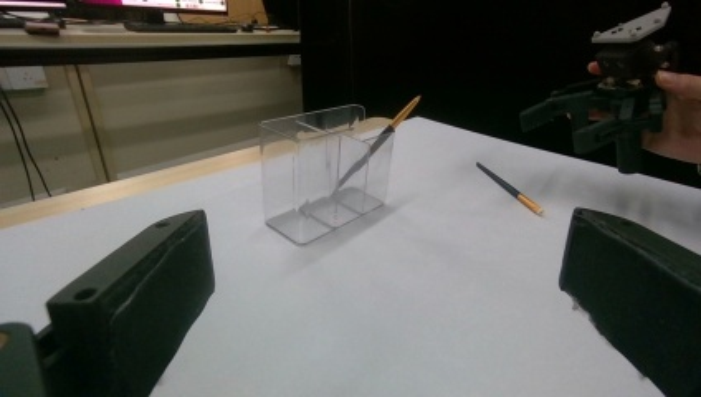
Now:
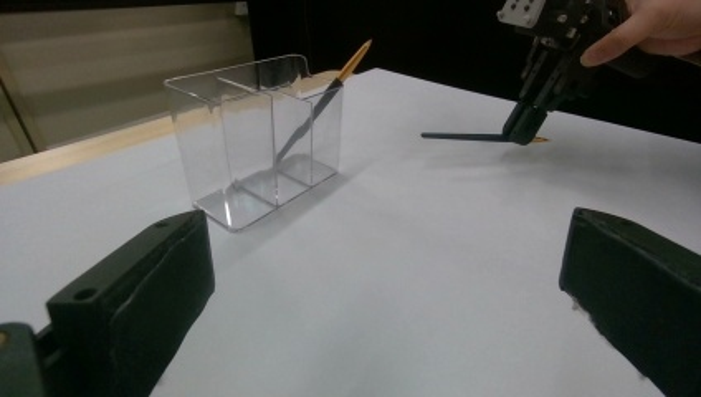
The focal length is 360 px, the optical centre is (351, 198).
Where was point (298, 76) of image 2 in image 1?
[356, 122]
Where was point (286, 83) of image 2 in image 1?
[346, 127]
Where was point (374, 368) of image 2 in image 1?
[416, 360]
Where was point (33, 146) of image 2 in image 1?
[106, 173]
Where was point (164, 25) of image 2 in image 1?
[227, 73]
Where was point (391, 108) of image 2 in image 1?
[431, 152]
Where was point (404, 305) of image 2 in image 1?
[441, 314]
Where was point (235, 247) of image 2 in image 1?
[300, 258]
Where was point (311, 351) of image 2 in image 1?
[364, 342]
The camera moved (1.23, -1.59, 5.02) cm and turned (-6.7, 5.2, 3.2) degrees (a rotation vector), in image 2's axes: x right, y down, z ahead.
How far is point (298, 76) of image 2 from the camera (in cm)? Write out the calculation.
In image 1: (356, 122)
Lens distortion: small
Without the rotation = (356, 122) rotated by (6.7, -5.2, -3.2) degrees = (317, 77)
Shift in x = 317 - 298 = 19 px
Pixels from centre = 317 - 351 = -34 px
Depth = (focal length × move right - pixels from centre × move ahead) / shift = (360 × 1.23 - (-34) × 5.02) / 19 = (442.8 - (-170.68)) / 19 = 613.48 / 19 = 32.3 cm
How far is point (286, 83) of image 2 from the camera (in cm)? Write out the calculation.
In image 1: (346, 127)
Lens distortion: small
Without the rotation = (346, 127) rotated by (6.7, -5.2, -3.2) degrees = (307, 83)
Shift in x = 307 - 286 = 21 px
Pixels from centre = 307 - 351 = -44 px
Depth = (focal length × move right - pixels from centre × move ahead) / shift = (360 × 1.23 - (-44) × 5.02) / 21 = (442.8 - (-220.88)) / 21 = 663.68 / 21 = 31.6 cm
